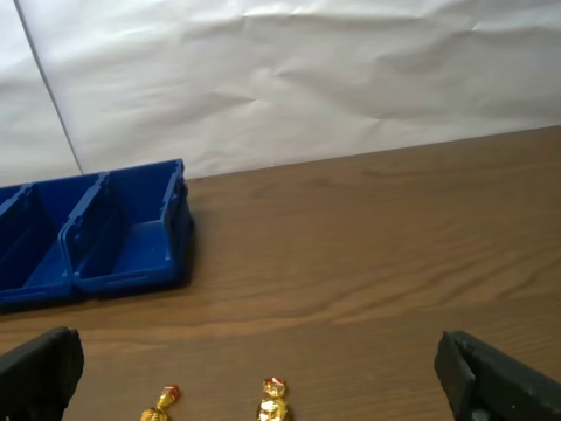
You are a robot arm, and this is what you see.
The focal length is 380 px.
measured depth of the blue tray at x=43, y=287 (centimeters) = 35.7
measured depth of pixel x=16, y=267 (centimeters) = 40.6
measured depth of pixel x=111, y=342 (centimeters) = 33.0
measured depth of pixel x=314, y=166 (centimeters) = 60.5
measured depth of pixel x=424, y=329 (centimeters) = 30.9
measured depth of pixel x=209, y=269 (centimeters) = 40.7
